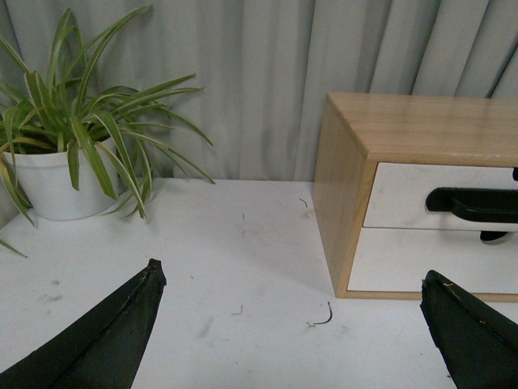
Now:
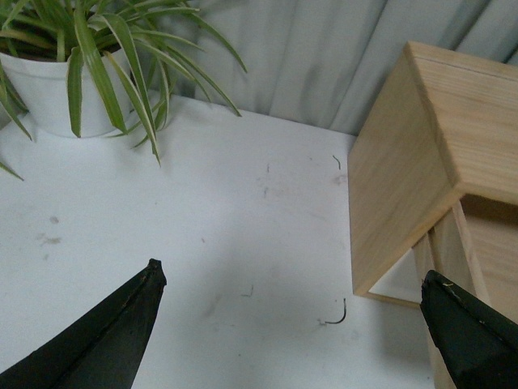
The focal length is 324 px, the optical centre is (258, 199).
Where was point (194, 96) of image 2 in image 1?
[173, 175]
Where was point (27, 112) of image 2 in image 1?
[30, 207]
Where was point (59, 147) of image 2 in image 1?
[59, 229]
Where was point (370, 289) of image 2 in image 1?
[347, 287]
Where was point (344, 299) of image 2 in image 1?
[328, 302]
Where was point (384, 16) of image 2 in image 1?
[307, 82]
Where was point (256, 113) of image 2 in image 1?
[227, 179]
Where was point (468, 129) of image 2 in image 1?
[374, 127]
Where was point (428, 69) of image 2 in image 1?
[343, 104]
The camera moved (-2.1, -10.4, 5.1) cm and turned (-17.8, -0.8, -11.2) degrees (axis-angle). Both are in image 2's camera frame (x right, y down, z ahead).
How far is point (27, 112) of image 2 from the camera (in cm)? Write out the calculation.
In image 1: (30, 207)
Lens distortion: small
Corrected for the turn = (30, 207) rotated by (17.8, 0.8, 11.2) degrees = (35, 57)
Parallax in y = 57 - 112 = -55 px
Pixels from centre = 57 - 199 = -142 px
Depth = (focal length * move down - pixels from centre * move ahead) / parallax = (324 * (-10.4) - (-142) * 5.1) / (-55) = (-3369.6 - (-724.2)) / (-55) = -2645.4 / (-55) = 48.1 cm
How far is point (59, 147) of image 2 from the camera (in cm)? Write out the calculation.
In image 1: (59, 229)
Lens distortion: small
Corrected for the turn = (59, 229) rotated by (17.8, 0.8, 11.2) degrees = (66, 87)
Parallax in y = 87 - 147 = -60 px
Pixels from centre = 87 - 199 = -112 px
Depth = (focal length * move down - pixels from centre * move ahead) / parallax = (324 * (-10.4) - (-112) * 5.1) / (-60) = (-3369.6 - (-571.2)) / (-60) = -2798.4 / (-60) = 46.6 cm
